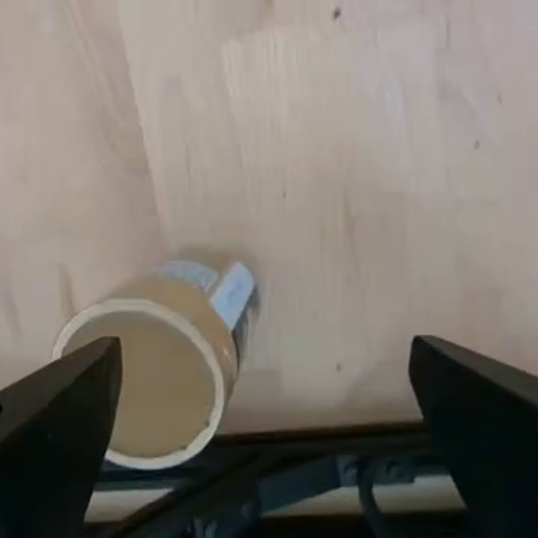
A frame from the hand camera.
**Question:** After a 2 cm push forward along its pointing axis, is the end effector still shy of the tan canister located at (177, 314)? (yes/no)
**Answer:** yes

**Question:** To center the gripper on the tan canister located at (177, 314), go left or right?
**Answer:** left

